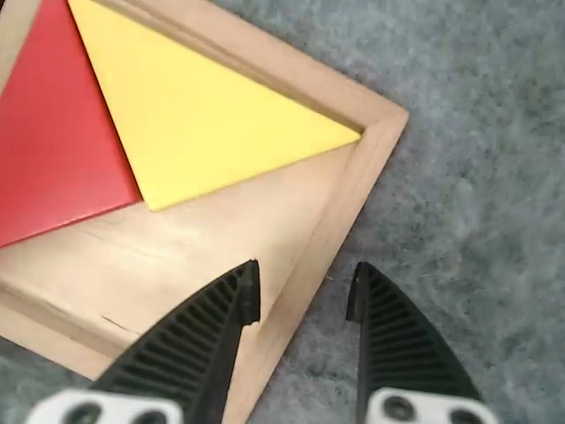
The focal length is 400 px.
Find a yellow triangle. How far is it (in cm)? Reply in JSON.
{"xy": [203, 128], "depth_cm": 14.8}
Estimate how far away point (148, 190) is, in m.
0.15
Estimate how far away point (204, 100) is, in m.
0.15
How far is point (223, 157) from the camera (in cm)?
14.9
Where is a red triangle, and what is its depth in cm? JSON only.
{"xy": [65, 172], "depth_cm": 14.9}
